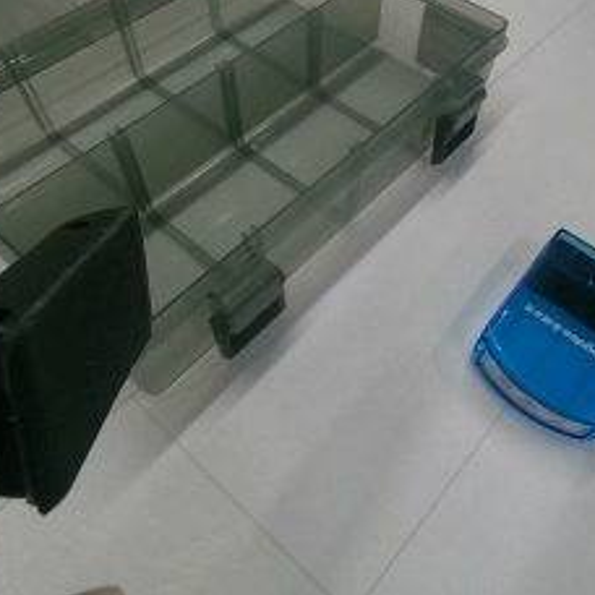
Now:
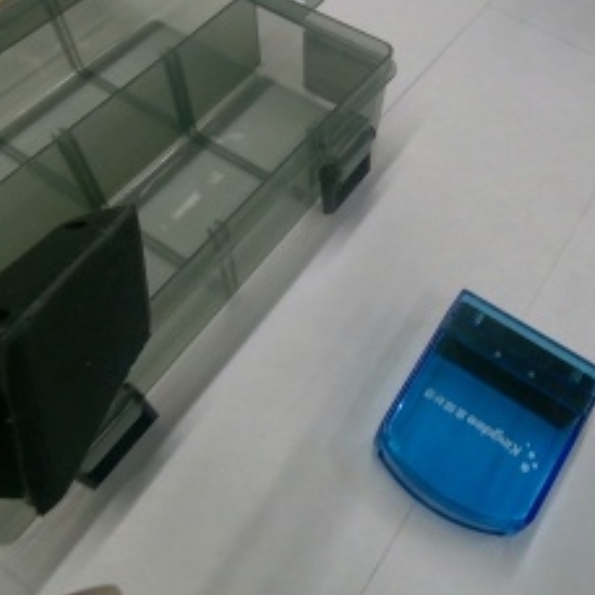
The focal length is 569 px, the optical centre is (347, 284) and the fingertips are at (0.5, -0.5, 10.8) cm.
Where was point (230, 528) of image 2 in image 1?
[343, 407]
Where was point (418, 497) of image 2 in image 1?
[511, 400]
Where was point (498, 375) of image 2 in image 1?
[590, 299]
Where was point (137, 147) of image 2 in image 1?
[265, 96]
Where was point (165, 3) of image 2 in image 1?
out of view
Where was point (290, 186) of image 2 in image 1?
[401, 139]
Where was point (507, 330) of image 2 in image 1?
out of view
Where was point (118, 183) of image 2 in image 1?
[250, 125]
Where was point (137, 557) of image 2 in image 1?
[259, 422]
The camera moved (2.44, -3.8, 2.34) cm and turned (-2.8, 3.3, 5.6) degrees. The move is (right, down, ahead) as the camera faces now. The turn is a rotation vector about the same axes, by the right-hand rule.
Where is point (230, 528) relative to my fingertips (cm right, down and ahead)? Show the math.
In image 1: (343, 407)
Lens distortion: small
Without the rotation = (343, 407) rotated by (2.8, -3.3, -5.6) degrees = (321, 380)
Disparity in y = 380 - 528 = -148 px
Pixels from centre = 380 - 284 = 96 px
Depth = (focal length * move down - pixels from centre * move ahead) / disparity = (569 * (-3.8) - 96 * 2.34) / (-148) = (-2162.2 - 224.64) / (-148) = -2386.84 / (-148) = 16.1 cm
Right of the camera = (x - centre x) * depth / focal length = (230 - 347) * 16.1 / 569 = -3.3 cm
Down from the camera = (y - centre y) * depth / focal length = (528 - 284) * 16.1 / 569 = 6.9 cm
From the fingertips = (right, down, depth) - fingertips = (-3.3, 6.9, 16.1) - (0.5, -0.5, 10.8) = (-3.8, 7.4, 5.3) cm
Between the fingers? no
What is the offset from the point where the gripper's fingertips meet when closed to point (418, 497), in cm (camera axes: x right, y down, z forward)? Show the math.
In image 1: (511, 400)
Lens distortion: small
Without the rotation = (511, 400) rotated by (2.8, -3.3, -5.6) degrees = (484, 355)
Disparity in y = 355 - 497 = -142 px
Pixels from centre = 355 - 284 = 71 px
Depth = (focal length * move down - pixels from centre * move ahead) / disparity = (569 * (-3.8) - 71 * 2.34) / (-142) = (-2162.2 - 166.14) / (-142) = -2328.34 / (-142) = 16.4 cm
Right of the camera = (x - centre x) * depth / focal length = (418 - 347) * 16.4 / 569 = 2.0 cm
Down from the camera = (y - centre y) * depth / focal length = (497 - 284) * 16.4 / 569 = 6.1 cm
From the fingertips = (right, down, depth) - fingertips = (2.0, 6.1, 16.4) - (0.5, -0.5, 10.8) = (1.5, 6.6, 5.6) cm
Between the fingers? no
